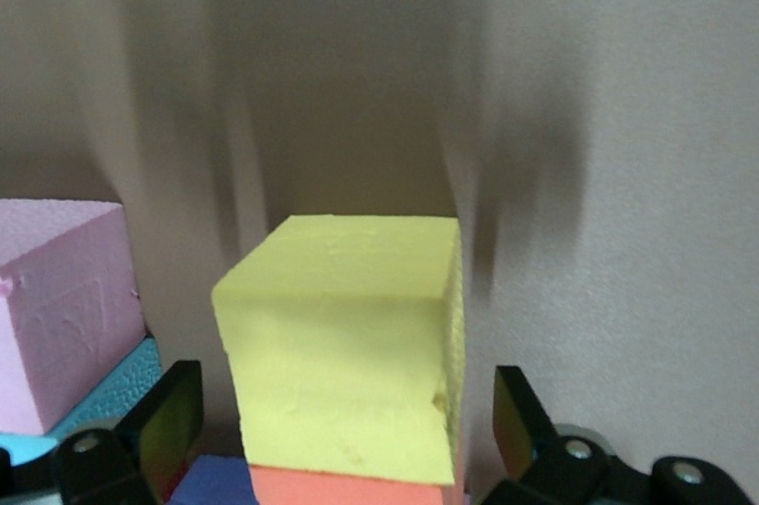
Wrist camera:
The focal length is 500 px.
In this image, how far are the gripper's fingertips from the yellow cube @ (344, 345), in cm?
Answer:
Roughly 4.7 centimetres.
